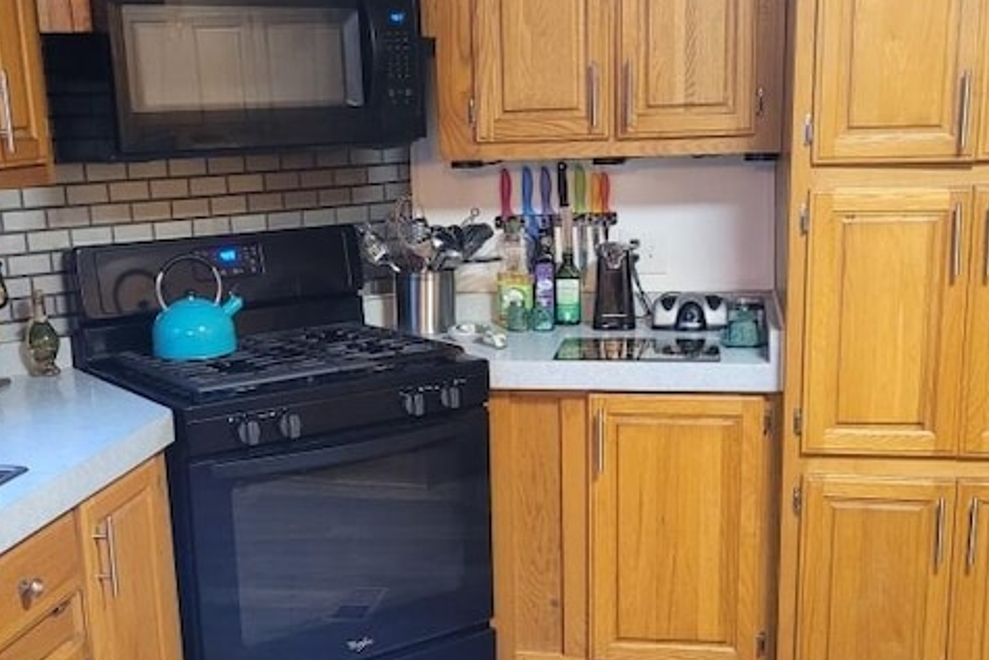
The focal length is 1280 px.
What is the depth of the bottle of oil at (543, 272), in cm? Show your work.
Opposite edges: (543, 226), (543, 331)
True size ≈ 29.3 cm
Apparent size = 331 - 226 = 105 px
Depth = focal length × true size / apparent size = 1280 × 29.3 / 105 = 357.2 cm
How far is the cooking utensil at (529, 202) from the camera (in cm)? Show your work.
Opposite edges: (524, 165), (531, 240)
True size ≈ 21.5 cm
Apparent size = √((531 - 524)² + (240 - 165)²) = 75 px
Depth = focal length × true size / apparent size = 1280 × 21.5 / 75 = 366.9 cm
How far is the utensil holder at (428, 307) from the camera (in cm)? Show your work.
Opposite edges: (424, 269), (424, 337)
True size ≈ 18.8 cm
Apparent size = 337 - 269 = 68 px
Depth = focal length × true size / apparent size = 1280 × 18.8 / 68 = 353.9 cm
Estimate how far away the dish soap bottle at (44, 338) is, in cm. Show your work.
Opposite edges: (39, 291), (39, 376)
True size ≈ 20.1 cm
Apparent size = 376 - 291 = 85 px
Depth = focal length × true size / apparent size = 1280 × 20.1 / 85 = 302.7 cm
